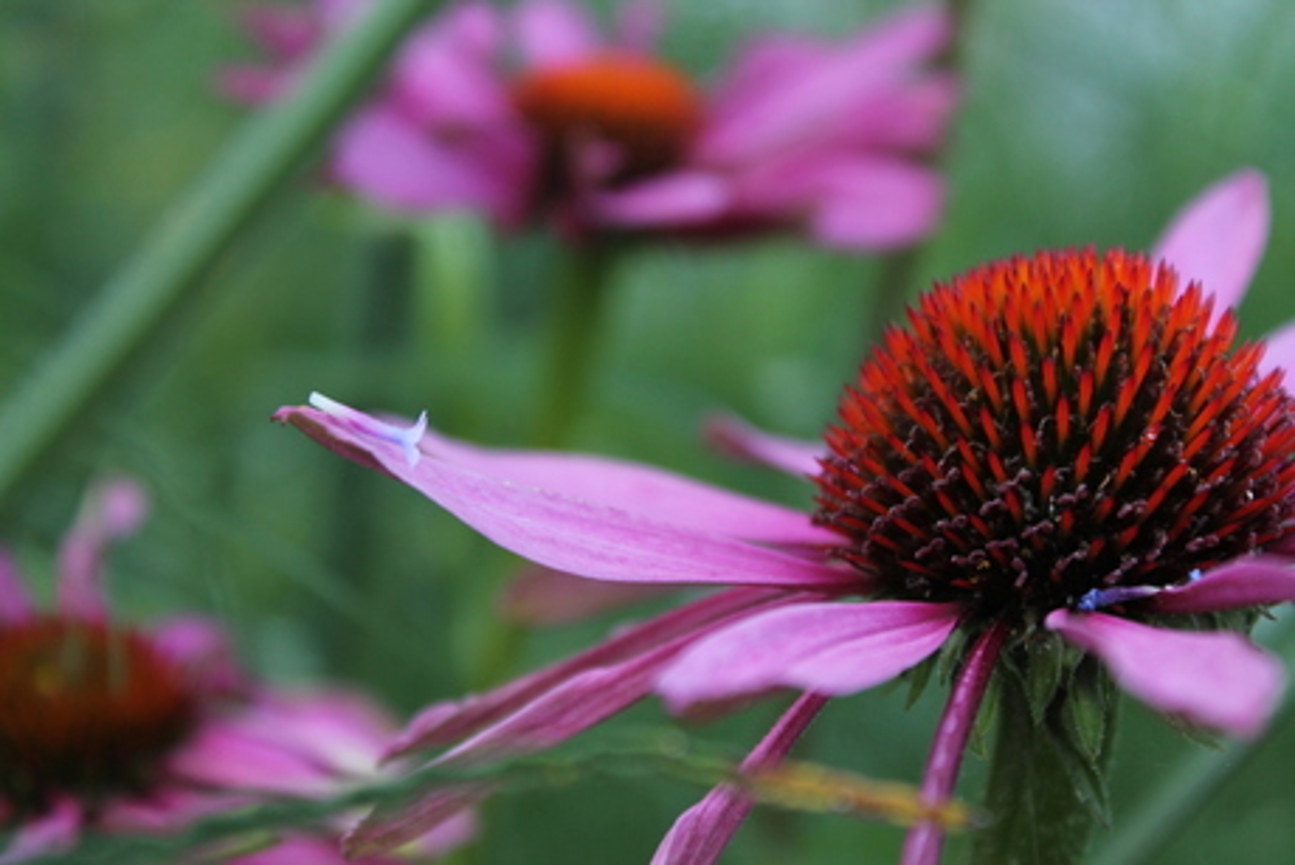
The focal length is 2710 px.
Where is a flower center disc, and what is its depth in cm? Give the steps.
Pixel: (612, 111)
Edge pixels: (513, 94), (699, 122)
Span in pixels = sqrt((699 - 513)^2 + (122 - 94)^2) = 188 px
True span: about 2.6 cm
Depth = focal length * true span / span in pixels = 2710 * 2.6 / 188 = 37.5 cm
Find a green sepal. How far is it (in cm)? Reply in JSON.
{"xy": [1088, 708], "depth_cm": 18.4}
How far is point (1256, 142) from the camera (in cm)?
44.8
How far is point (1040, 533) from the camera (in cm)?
20.1
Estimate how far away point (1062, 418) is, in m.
0.210
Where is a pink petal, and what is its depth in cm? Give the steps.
Pixel: (564, 517)
Edge pixels: (277, 415), (857, 584)
Span in pixels = sqrt((857 - 277)^2 + (584 - 415)^2) = 604 px
True span: about 4.2 cm
Depth = focal length * true span / span in pixels = 2710 * 4.2 / 604 = 18.8 cm
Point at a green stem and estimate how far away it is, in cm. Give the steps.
Pixel: (572, 345)
Edge pixels: (550, 446), (592, 246)
Span in pixels = sqrt((592 - 550)^2 + (446 - 246)^2) = 204 px
True span: about 2.5 cm
Depth = focal length * true span / span in pixels = 2710 * 2.5 / 204 = 33.2 cm
